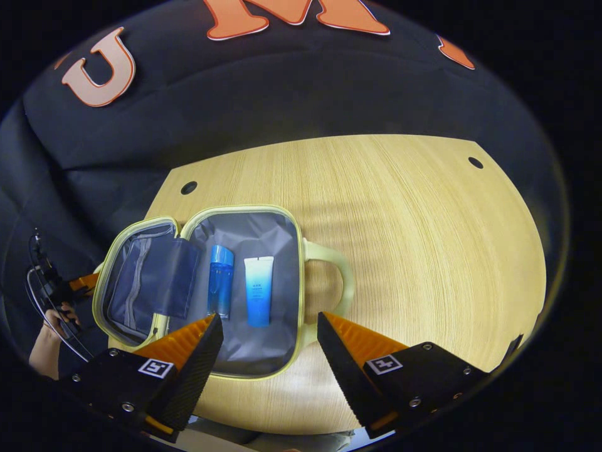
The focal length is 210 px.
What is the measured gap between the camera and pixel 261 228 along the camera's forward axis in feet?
1.15

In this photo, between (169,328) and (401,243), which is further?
(401,243)

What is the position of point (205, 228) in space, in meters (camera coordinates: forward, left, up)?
(0.357, 0.182, -0.005)

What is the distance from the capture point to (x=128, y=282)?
0.979ft

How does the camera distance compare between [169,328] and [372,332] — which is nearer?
[372,332]

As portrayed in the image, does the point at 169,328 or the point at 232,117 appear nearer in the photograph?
the point at 169,328

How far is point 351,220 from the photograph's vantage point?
1.213 ft

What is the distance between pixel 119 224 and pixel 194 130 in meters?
0.54

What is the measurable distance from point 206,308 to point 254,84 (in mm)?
513

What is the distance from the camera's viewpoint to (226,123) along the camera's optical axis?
432 millimetres

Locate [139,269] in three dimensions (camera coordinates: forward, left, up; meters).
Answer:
(0.320, 0.338, -0.106)

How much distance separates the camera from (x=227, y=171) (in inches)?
20.36

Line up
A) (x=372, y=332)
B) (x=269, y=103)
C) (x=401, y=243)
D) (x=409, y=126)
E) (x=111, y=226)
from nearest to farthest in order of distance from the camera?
(x=372, y=332), (x=401, y=243), (x=269, y=103), (x=409, y=126), (x=111, y=226)

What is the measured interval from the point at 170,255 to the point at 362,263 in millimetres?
324

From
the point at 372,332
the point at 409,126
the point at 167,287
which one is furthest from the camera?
the point at 409,126

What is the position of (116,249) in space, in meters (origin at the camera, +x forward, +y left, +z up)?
(0.318, 0.419, -0.060)

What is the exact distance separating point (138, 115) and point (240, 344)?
62.4cm

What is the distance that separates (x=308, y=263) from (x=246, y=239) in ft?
0.41

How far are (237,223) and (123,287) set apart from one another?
1.018 feet

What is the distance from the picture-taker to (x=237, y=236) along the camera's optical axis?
36.5 cm

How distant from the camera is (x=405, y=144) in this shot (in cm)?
48.0

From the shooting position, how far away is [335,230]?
362 millimetres

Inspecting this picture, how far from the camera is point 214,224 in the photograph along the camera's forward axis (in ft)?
1.19
